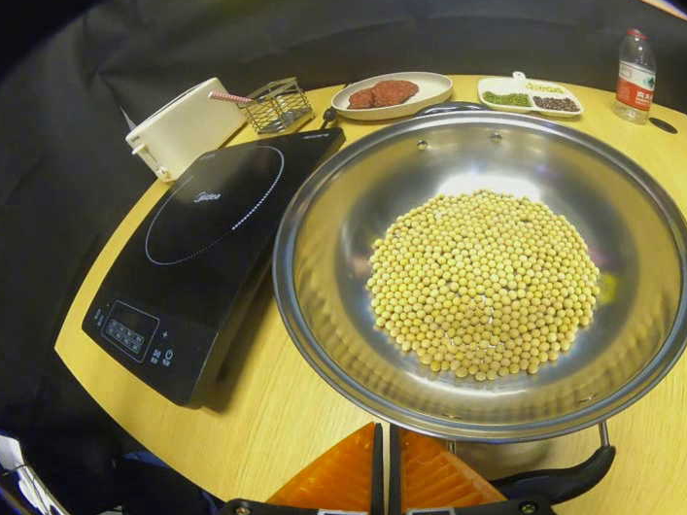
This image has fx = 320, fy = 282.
**Question:** What's the depth to the black induction cooktop located at column 203, row 251?
1. 399 mm
2. 282 mm
**Answer:** 2

**Question:** Is the point at column 319, row 398 or the point at column 494, row 90 the nearer one?
1. the point at column 494, row 90
2. the point at column 319, row 398
**Answer:** 2

**Question:** how far is the point at column 246, row 338 from the black induction cooktop located at column 203, row 251 in real life
1. 215 mm
2. 104 mm
**Answer:** 2

**Question:** Range to the divided dish located at column 531, row 97?
1. 366 mm
2. 569 mm
3. 152 mm
4. 236 mm
**Answer:** 1

**Question:** From this vantage point, how far off is the white toaster located at column 179, row 126?
1. 471 mm
2. 271 mm
3. 156 mm
4. 818 mm
**Answer:** 1

**Question:** Which one is closer up, the point at column 257, row 410 or the point at column 254, row 218?
1. the point at column 257, row 410
2. the point at column 254, row 218
**Answer:** 1

**Question:** i need the depth for the point at column 263, row 164
1. 88 mm
2. 176 mm
3. 351 mm
4. 44 mm
**Answer:** 3

